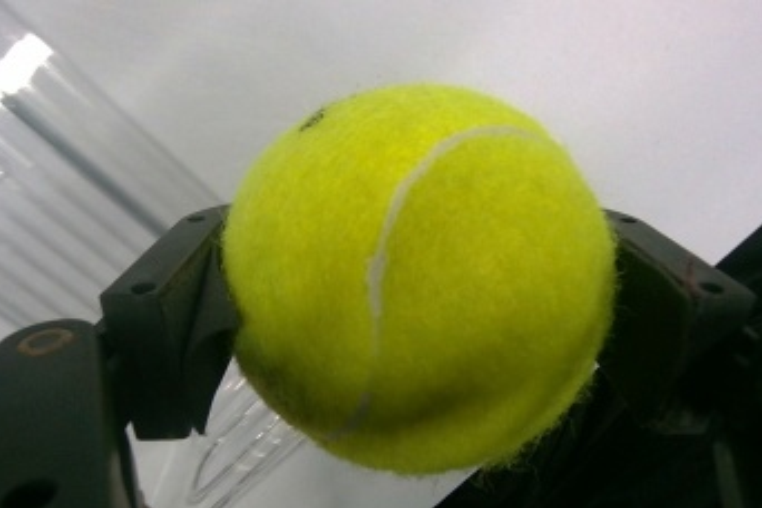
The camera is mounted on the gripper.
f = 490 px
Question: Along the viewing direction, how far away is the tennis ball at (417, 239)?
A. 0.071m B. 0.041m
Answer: A

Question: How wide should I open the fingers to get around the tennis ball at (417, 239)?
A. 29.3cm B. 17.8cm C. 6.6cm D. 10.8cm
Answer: C

